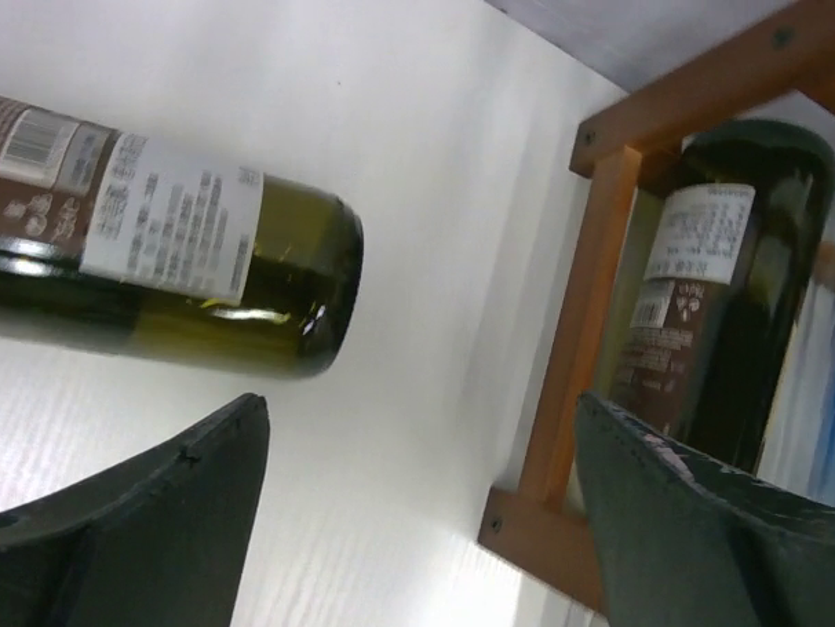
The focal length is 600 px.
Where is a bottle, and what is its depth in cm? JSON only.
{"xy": [33, 226], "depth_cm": 16.3}
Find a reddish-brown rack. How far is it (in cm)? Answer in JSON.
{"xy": [832, 48], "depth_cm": 20.2}
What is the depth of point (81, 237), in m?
0.166
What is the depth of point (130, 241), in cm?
17.0
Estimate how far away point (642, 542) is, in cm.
10.2
